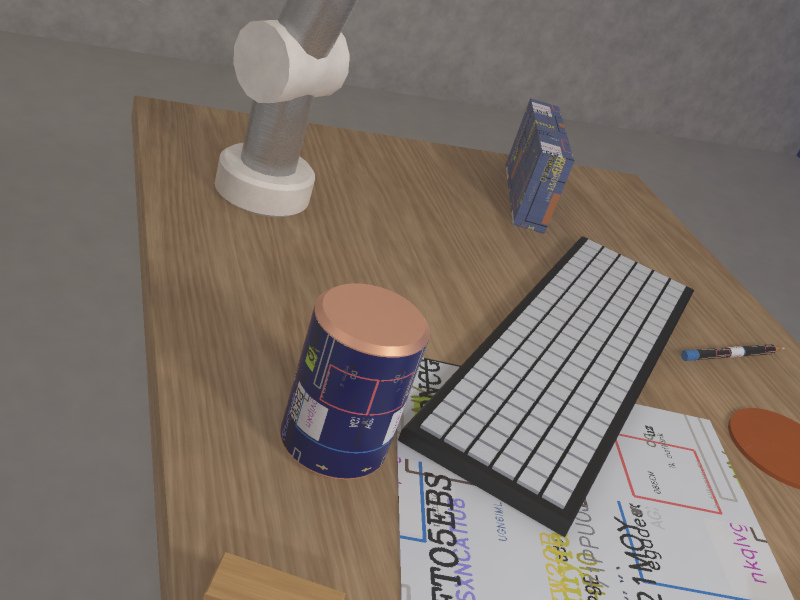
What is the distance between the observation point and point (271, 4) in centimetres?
299.4

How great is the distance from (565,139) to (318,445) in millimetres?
552

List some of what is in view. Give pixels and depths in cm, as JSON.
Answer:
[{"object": "keyboard", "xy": [553, 384], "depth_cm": 72.6}, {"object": "box", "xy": [538, 166], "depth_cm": 96.1}]

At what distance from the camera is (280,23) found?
30.92 inches

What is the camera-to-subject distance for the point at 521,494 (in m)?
0.612

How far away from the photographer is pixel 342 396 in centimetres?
55.6

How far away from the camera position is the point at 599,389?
739 mm

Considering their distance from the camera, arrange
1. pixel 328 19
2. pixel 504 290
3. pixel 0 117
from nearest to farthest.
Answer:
pixel 328 19 < pixel 504 290 < pixel 0 117

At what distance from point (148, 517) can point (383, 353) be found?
991 millimetres

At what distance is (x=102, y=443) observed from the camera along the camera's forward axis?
4.941 feet

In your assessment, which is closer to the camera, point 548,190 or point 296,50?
point 296,50

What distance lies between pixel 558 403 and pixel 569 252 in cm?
27.5

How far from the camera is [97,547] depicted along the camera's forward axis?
1335 millimetres

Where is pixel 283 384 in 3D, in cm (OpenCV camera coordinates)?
(-8.4, 6.1, 66.2)

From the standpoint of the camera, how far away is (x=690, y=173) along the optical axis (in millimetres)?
3489

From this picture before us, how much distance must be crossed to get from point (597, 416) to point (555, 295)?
174 millimetres

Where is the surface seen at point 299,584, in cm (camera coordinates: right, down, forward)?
(-5.3, 14.9, 48.2)

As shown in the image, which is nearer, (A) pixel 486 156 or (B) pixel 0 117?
(A) pixel 486 156
